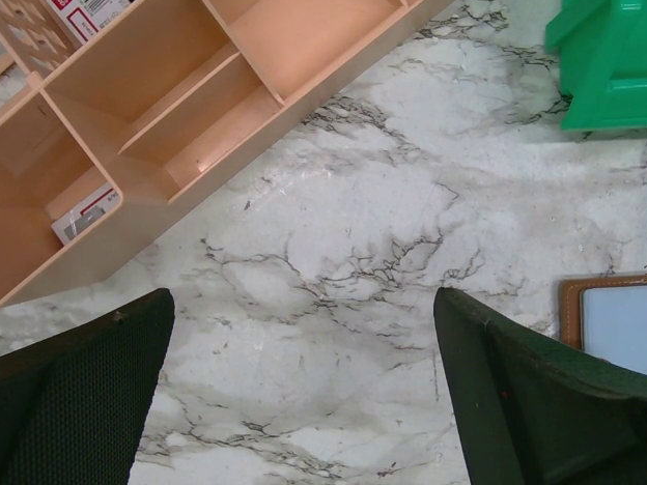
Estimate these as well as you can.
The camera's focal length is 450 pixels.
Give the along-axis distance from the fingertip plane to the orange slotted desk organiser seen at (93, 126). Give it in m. 0.098 m
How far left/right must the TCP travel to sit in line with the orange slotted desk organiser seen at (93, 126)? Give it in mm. left by 103 mm
